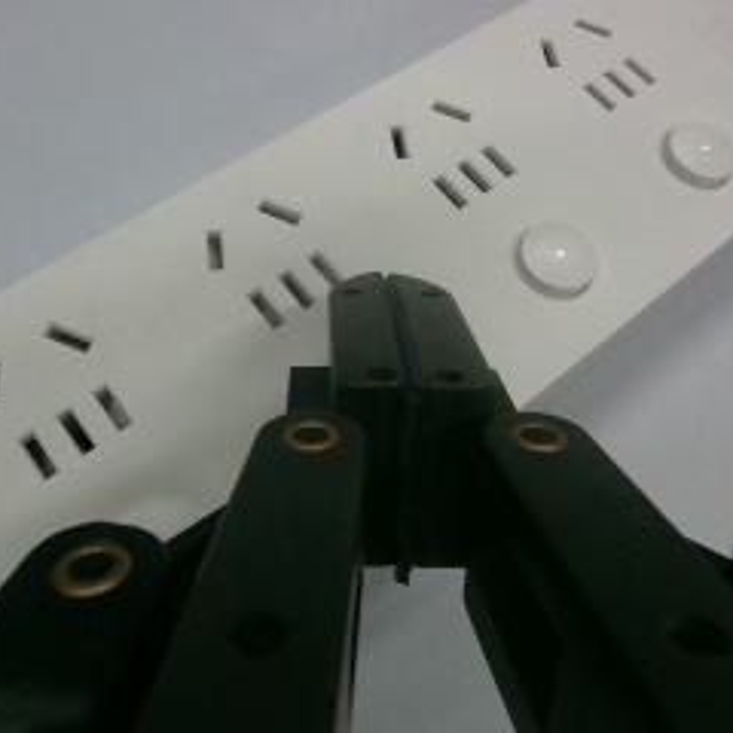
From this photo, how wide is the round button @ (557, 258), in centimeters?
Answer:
1.6 cm
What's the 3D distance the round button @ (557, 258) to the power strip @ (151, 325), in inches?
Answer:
3.0 in
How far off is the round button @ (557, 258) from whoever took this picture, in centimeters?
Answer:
12.5 cm
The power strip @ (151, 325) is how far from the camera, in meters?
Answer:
0.112 m
